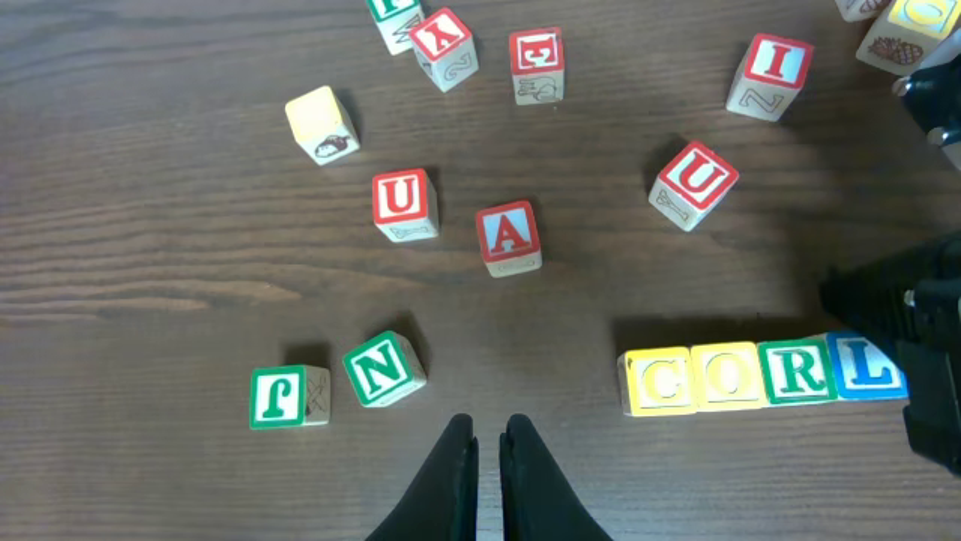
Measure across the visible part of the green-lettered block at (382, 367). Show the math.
Actual size ≈ 3.3 cm
Endpoints: (369, 341), (398, 399)
Apparent size = √((398 − 369)² + (399 − 341)²) = 65 px
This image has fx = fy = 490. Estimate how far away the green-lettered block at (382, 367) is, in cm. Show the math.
Distance from the camera = focal length × actual size ÷ apparent size = 490 × 3.3 ÷ 65 = 24.9 cm
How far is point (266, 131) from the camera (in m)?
0.332
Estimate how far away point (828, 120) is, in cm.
27.9
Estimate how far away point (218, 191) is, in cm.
32.3
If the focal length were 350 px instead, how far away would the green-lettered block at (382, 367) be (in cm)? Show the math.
Distance from the camera = focal length × actual size ÷ apparent size = 350 × 3.3 ÷ 65 = 17.8 cm
